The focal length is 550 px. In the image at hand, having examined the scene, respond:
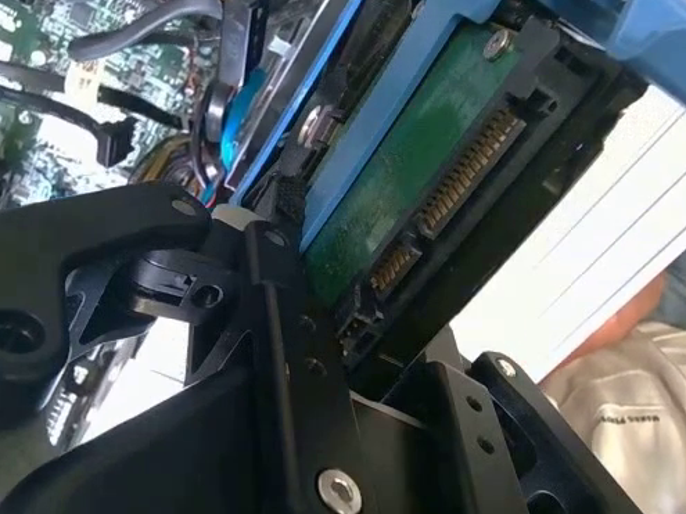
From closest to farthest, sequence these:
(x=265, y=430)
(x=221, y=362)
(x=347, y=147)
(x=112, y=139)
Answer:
(x=265, y=430), (x=221, y=362), (x=347, y=147), (x=112, y=139)

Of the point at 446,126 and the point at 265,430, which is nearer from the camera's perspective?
the point at 265,430

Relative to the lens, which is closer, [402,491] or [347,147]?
[402,491]

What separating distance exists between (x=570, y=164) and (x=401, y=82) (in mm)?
41

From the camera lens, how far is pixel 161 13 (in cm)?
14.7

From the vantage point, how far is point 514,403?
0.112 metres

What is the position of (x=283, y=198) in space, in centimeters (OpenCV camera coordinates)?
(-1.5, -1.4, 13.5)

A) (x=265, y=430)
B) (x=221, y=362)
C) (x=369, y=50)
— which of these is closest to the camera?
(x=265, y=430)

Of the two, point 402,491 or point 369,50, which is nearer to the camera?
point 402,491

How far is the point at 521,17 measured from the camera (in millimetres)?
96

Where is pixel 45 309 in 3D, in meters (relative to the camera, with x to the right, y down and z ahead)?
(-0.038, 0.007, 0.067)

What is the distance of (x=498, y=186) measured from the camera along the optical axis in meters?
0.092

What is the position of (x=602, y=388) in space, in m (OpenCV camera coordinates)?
(0.304, 0.155, 0.668)

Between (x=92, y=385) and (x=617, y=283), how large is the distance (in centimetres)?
42.5

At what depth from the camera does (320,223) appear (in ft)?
0.409

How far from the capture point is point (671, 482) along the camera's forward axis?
562mm

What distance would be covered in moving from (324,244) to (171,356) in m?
0.173

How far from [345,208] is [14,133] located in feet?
1.034

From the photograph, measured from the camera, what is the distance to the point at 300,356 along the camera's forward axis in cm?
8.2

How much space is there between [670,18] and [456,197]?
38mm

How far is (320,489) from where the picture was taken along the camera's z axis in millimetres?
63

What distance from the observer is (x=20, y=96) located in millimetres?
194

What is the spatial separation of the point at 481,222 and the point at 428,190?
0.011m
